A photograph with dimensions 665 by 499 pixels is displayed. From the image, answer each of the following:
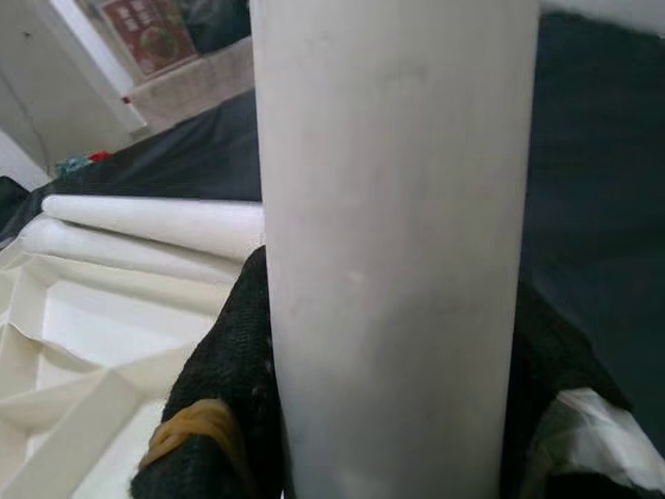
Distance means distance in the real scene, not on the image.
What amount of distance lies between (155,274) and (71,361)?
97 millimetres

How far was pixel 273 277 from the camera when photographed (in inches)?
2.33

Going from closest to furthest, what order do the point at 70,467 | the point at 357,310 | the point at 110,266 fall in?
the point at 357,310, the point at 70,467, the point at 110,266

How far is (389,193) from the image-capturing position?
5.1cm

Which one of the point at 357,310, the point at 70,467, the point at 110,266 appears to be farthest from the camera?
the point at 110,266

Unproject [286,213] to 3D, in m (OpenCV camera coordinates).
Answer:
(-0.006, -0.004, 0.056)

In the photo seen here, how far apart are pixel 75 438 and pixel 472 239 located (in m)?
0.300

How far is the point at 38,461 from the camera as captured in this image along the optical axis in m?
0.247

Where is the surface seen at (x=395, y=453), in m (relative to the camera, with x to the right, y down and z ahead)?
(0.008, 0.028, 0.054)

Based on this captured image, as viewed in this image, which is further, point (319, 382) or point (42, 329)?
point (42, 329)

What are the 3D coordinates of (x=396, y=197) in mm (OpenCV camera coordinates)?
(8, -5, 51)

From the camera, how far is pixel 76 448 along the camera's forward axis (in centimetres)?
26.0

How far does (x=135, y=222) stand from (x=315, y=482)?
0.383m

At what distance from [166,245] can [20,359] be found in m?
0.155

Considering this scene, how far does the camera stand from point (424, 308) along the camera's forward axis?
52 mm

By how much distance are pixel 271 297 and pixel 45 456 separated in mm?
277

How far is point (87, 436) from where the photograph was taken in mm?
266

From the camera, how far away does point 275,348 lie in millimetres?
60

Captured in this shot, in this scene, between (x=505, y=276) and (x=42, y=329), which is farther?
(x=42, y=329)

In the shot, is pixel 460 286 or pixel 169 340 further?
pixel 169 340

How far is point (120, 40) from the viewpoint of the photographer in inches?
42.56

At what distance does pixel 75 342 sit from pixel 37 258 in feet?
0.502

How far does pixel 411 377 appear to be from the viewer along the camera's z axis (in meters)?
0.053
